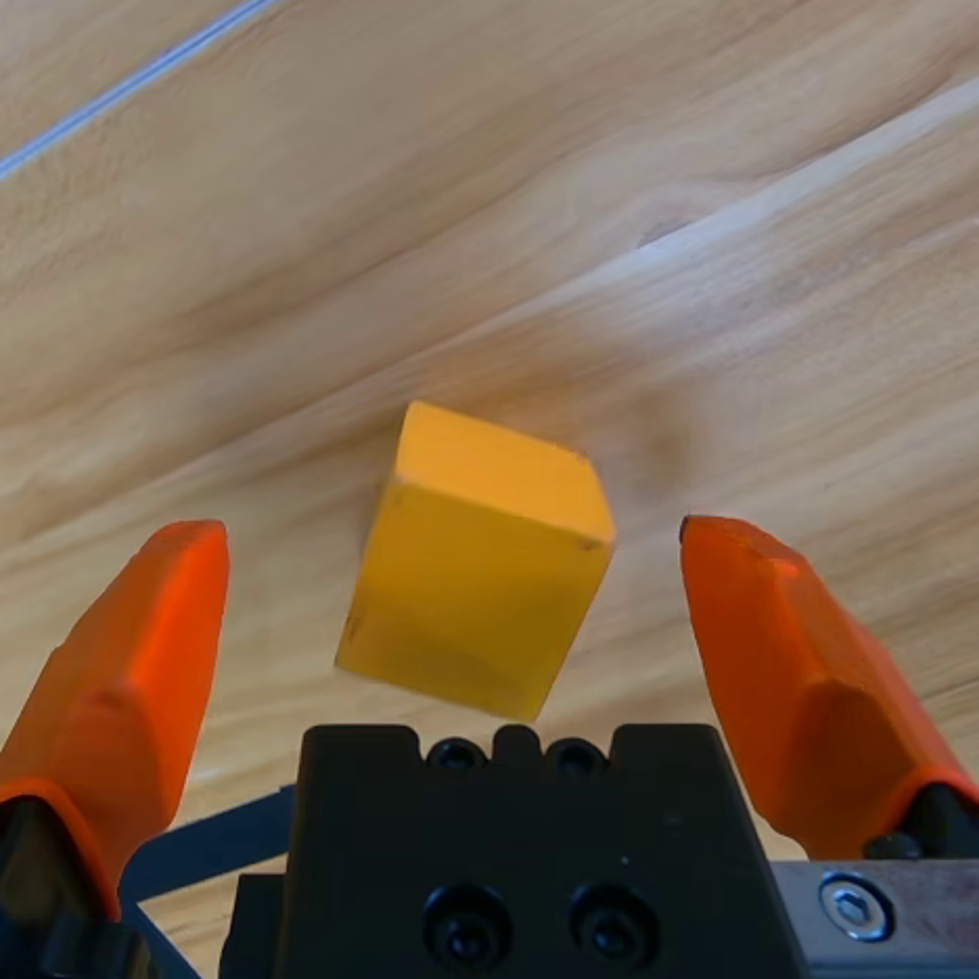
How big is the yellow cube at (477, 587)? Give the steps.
True size: about 5.2 cm
Opposite edges: (444, 697), (524, 435)
Size in pixels = sqrt((524 - 444)^2 + (697 - 435)^2) = 274 px
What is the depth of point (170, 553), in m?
0.12
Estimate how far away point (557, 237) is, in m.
0.15
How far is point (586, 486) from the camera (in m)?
0.15
